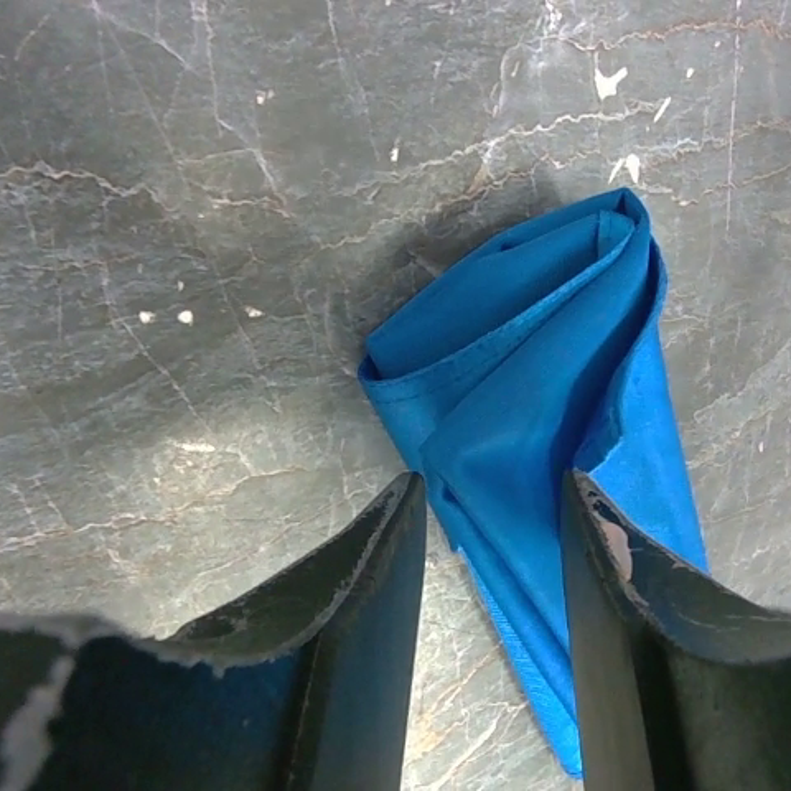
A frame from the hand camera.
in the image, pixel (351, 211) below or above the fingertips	above
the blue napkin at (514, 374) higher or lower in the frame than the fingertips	higher
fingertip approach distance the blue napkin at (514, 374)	1 in
